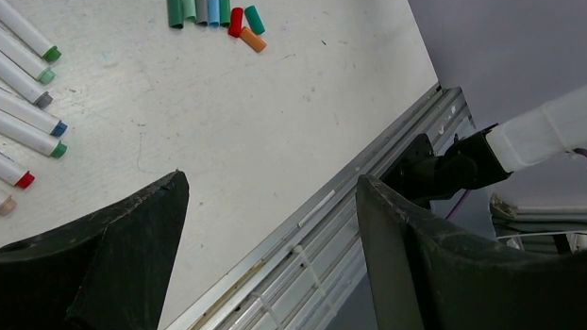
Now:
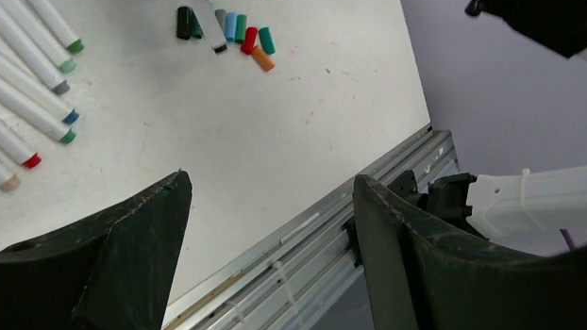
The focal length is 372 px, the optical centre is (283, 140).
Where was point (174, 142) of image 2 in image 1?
[172, 140]
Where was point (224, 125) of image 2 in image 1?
[222, 115]
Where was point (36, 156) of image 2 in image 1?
[28, 174]
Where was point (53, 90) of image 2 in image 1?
[35, 103]
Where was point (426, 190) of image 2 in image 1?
[442, 153]
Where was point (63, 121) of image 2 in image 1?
[51, 134]
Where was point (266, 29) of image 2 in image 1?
[252, 8]
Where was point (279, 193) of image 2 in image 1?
[290, 176]
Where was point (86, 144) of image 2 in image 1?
[79, 155]
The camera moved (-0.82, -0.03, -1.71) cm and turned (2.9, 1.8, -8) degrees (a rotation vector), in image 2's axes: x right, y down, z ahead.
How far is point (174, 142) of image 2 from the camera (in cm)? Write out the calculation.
Same point in image 1: (172, 140)
Lens distortion: small
Corrected for the turn = (172, 140) rotated by (-2.9, -1.8, 8) degrees = (159, 142)
Parallax in x = 159 - 174 = -15 px
Pixels from centre = 159 - 283 = -124 px
Depth = (focal length * move right - pixels from centre * move ahead) / parallax = (372 * (-0.82) - (-124) * (-1.71)) / (-15) = (-305.04 - 212.04) / (-15) = -517.08 / (-15) = 34.5 cm
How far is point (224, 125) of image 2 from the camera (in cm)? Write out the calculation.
Same point in image 1: (222, 115)
Lens distortion: small
Corrected for the turn = (222, 115) rotated by (-2.9, -1.8, 8) degrees = (213, 125)
Parallax in x = 213 - 224 = -11 px
Pixels from centre = 213 - 283 = -70 px
Depth = (focal length * move right - pixels from centre * move ahead) / parallax = (372 * (-0.82) - (-70) * (-1.71)) / (-11) = (-305.04 - 119.7) / (-11) = -424.74 / (-11) = 38.6 cm
